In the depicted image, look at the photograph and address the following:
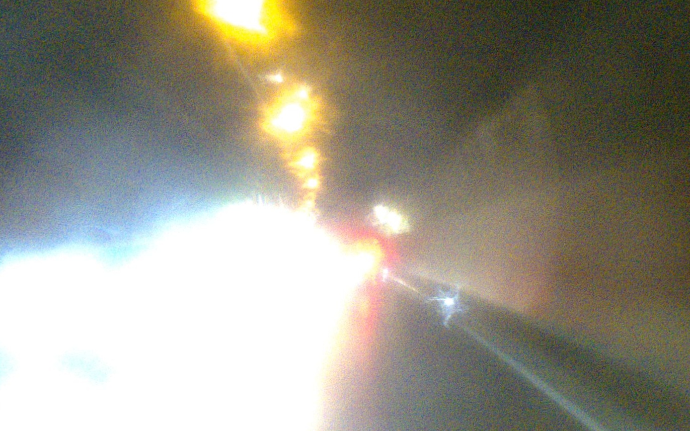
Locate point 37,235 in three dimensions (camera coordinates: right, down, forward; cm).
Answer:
(-625, 40, 1687)

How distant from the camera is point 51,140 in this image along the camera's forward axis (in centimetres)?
1758

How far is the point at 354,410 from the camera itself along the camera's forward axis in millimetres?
7871

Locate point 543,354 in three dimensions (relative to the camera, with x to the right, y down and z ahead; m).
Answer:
(2.66, 1.78, 10.76)

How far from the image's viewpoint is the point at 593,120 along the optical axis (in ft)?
41.6

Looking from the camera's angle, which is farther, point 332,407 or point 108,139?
point 108,139

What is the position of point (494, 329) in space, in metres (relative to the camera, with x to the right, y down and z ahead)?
(2.66, 1.92, 14.24)

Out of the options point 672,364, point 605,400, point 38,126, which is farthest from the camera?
point 38,126

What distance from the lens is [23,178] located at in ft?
53.1

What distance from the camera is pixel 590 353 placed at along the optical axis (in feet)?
35.8

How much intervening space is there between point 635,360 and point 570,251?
459 cm

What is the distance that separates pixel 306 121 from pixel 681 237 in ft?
50.7

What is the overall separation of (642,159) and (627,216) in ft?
3.28

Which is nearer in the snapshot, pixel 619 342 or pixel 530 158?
pixel 619 342

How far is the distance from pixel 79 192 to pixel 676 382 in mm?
15127

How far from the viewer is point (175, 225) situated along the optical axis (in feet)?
41.8

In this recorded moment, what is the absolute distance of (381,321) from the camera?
2864 cm

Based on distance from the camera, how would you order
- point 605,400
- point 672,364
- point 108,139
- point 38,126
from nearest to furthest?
point 605,400, point 672,364, point 38,126, point 108,139

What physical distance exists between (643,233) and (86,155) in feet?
45.1

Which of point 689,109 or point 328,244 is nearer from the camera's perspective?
point 689,109

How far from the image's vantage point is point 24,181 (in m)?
16.4

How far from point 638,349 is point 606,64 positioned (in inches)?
148

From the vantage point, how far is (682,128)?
933cm
